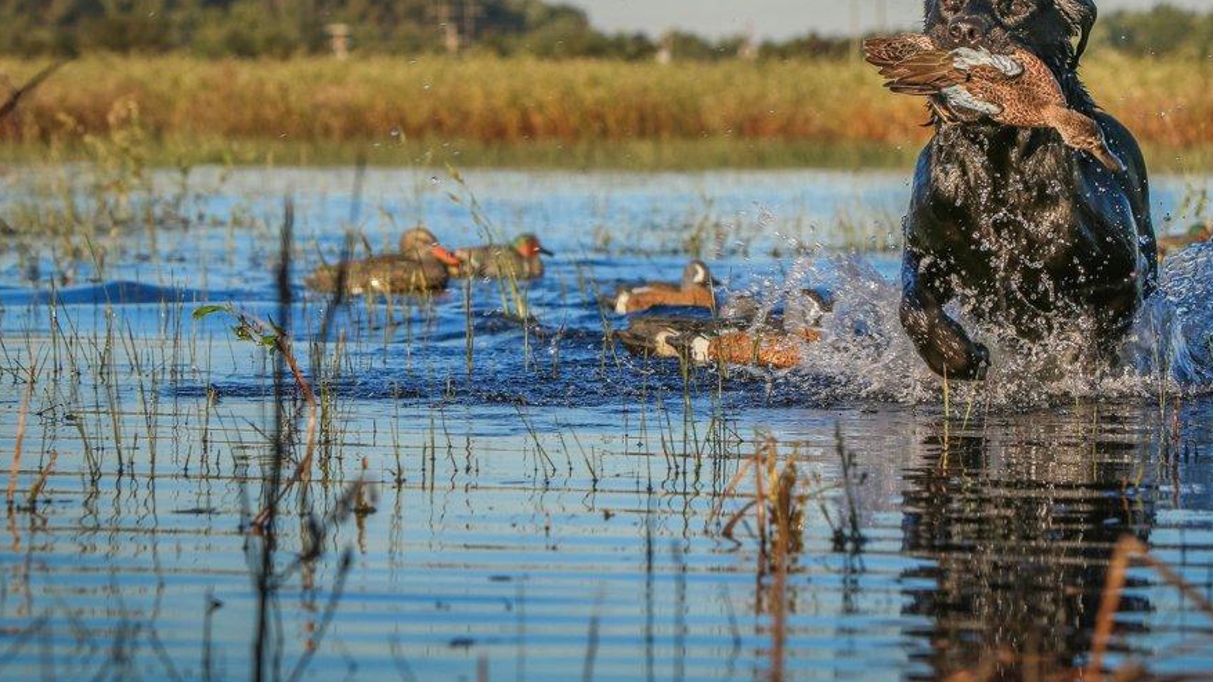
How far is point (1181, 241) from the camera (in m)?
12.11
